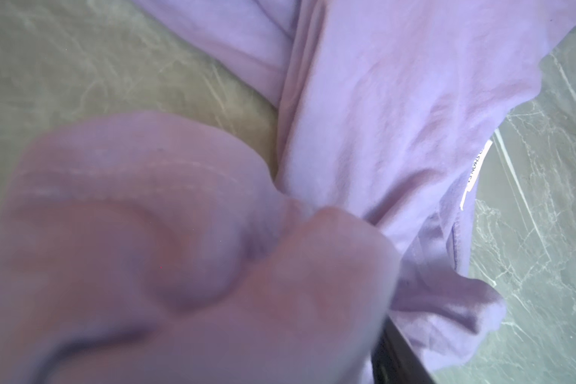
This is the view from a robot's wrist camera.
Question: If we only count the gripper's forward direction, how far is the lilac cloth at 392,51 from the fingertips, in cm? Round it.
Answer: 11 cm

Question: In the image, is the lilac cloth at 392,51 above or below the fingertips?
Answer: above

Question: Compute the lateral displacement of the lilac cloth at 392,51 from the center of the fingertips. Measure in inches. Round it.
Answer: 2 in right

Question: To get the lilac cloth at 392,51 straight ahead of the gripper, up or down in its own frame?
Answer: up

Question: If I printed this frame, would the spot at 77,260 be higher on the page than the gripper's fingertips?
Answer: yes

